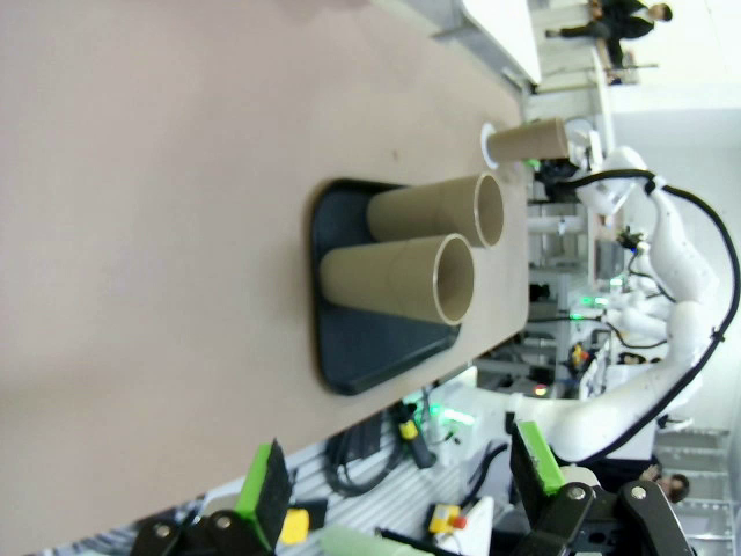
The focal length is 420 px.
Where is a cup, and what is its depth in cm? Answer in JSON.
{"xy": [412, 278], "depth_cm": 37.9}
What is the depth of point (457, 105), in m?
0.734
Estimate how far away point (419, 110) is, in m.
0.633
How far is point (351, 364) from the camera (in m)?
0.520
